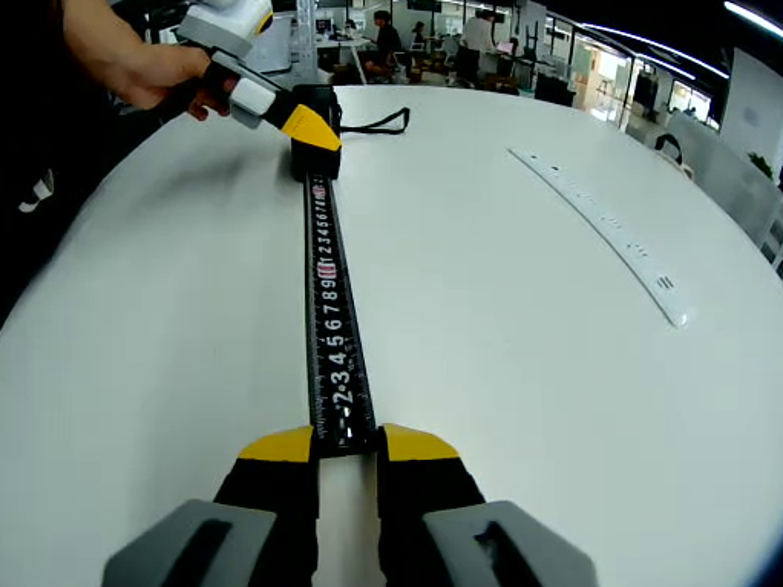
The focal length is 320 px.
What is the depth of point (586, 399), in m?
0.127
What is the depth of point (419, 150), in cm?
34.7
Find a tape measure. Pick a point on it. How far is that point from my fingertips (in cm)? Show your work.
Where the fingertips would meet: pixel (362, 421), depth ≈ 12.5 cm
Tape measure: pixel (340, 408), depth ≈ 11.9 cm
Ahead = object depth − fingertip depth = 11.9 − 12.5 = -0.6 cm
Right of the fingertips ≈ -0.9 cm
Down from the fingertips ≈ -0.9 cm
Straight-line distance = √(ahead² + right² + down²) = √((-0.6)² + (-0.9)² + (-0.9)²) = 1.4 cm
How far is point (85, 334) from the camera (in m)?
0.159
